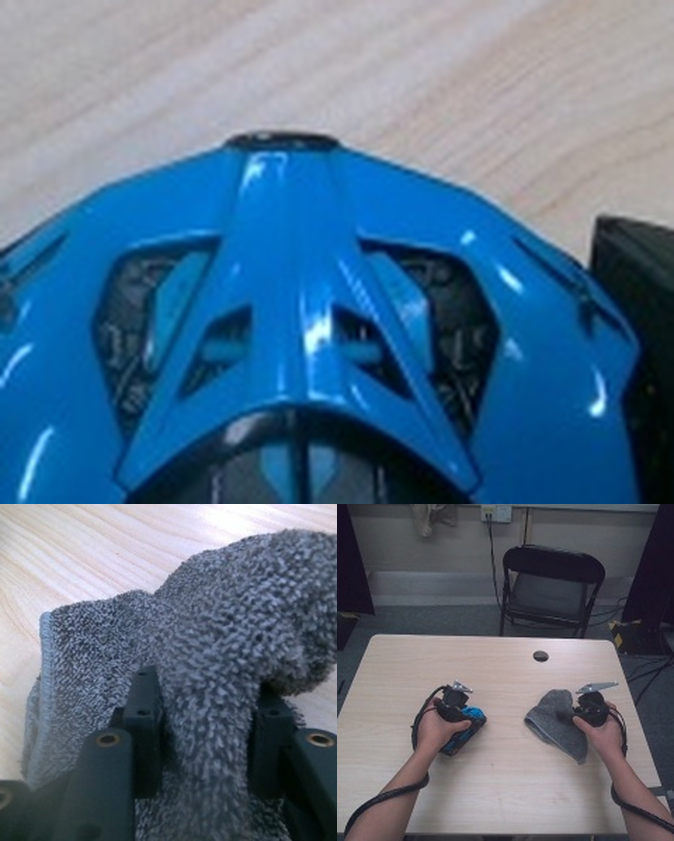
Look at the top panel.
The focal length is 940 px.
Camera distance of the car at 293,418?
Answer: About 7.1 centimetres
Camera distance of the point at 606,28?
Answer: About 16.2 centimetres
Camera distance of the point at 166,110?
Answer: About 13.5 centimetres
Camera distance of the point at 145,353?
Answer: About 7.4 centimetres
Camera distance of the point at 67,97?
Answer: About 13.1 centimetres
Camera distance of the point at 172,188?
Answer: About 8.2 centimetres
